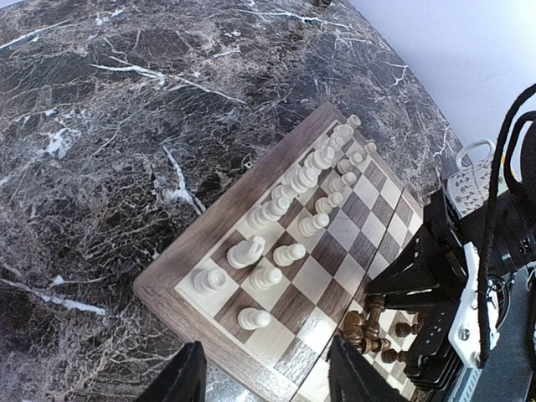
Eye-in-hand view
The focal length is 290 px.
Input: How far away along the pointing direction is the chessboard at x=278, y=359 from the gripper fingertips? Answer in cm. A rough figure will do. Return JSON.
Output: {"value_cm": 6}
